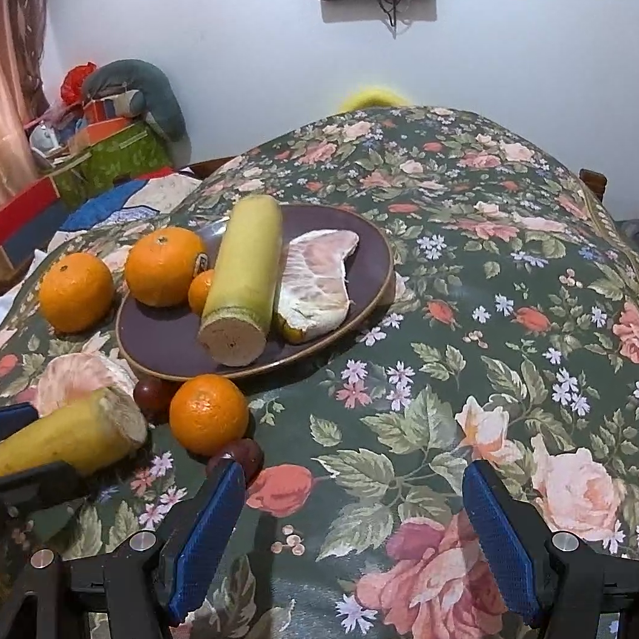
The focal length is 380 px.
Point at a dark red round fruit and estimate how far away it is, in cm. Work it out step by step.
Location: (246, 452)
Edges: (215, 453), (262, 464)
Size in the image = sqrt((262 - 215)^2 + (464 - 453)^2) = 48 px
Actual size: about 2.0 cm
Distance from the camera = focal length * actual size / size in the image = 380 * 2.0 / 48 = 15.8 cm
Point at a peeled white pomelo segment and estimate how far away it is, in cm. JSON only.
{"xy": [313, 295], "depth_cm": 19.9}
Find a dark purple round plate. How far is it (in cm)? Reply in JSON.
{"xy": [158, 340], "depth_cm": 21.8}
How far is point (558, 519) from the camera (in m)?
0.137
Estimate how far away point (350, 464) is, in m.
0.153
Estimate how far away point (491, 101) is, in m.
1.038
